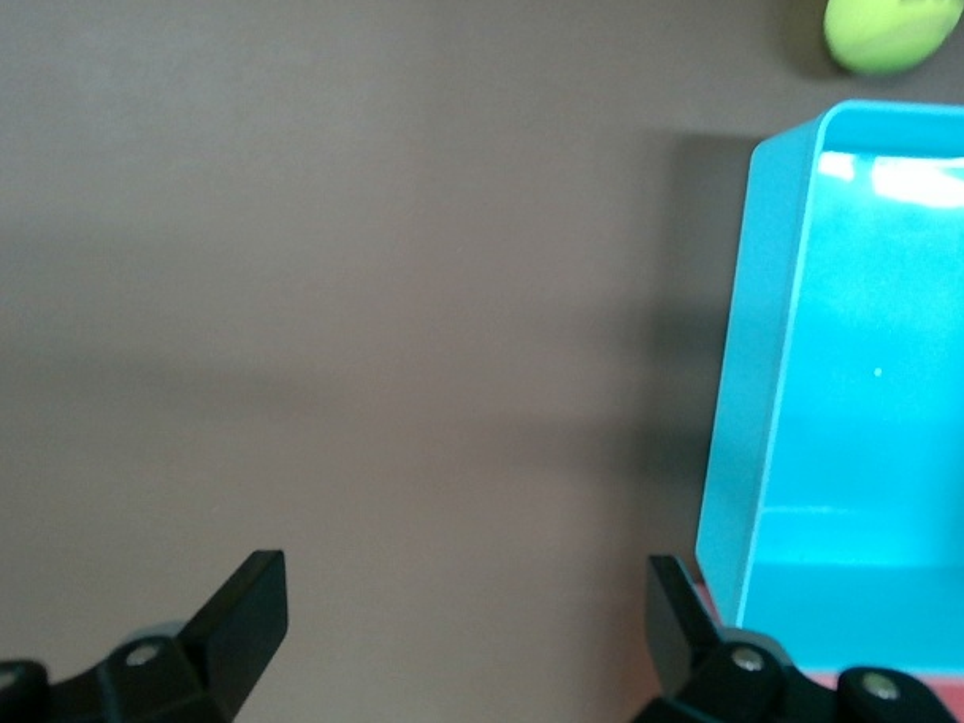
To slide the tennis ball toward the centre of the photo, which side of it should you push on, left or right?
Right
Suppose the tennis ball were carried across to the other side of the gripper. Would the gripper then be to the left of it, as the camera sees it?
No
Which side of the blue bin at (858,531) would you tap to send it away from the middle of the picture, left or right?
Left
